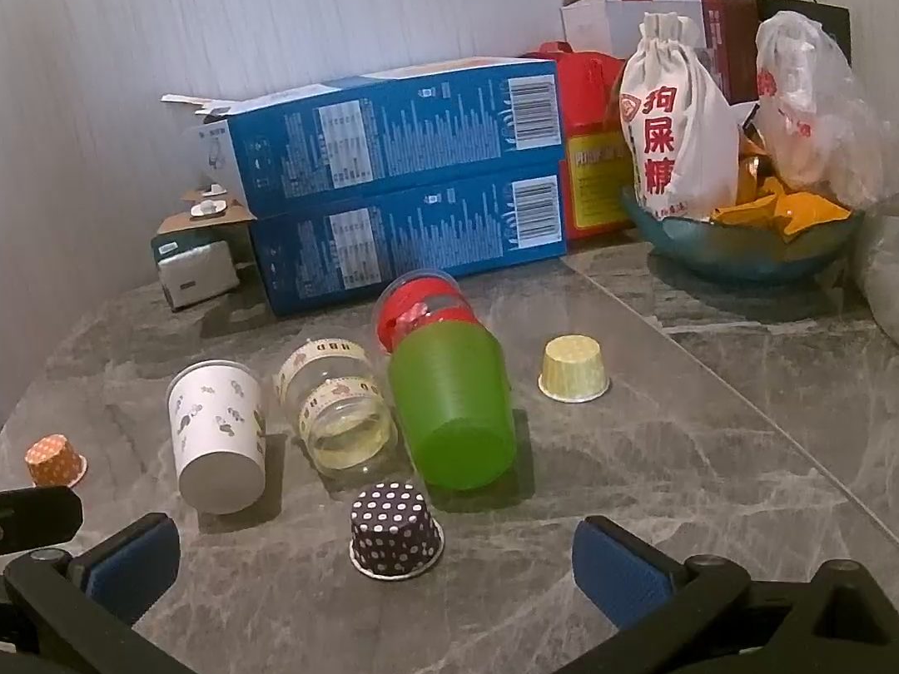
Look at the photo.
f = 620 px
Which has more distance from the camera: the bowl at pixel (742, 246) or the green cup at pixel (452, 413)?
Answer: bowl
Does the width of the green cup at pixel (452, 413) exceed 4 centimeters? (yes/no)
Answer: Yes
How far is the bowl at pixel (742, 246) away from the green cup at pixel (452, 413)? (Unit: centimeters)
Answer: 28.8
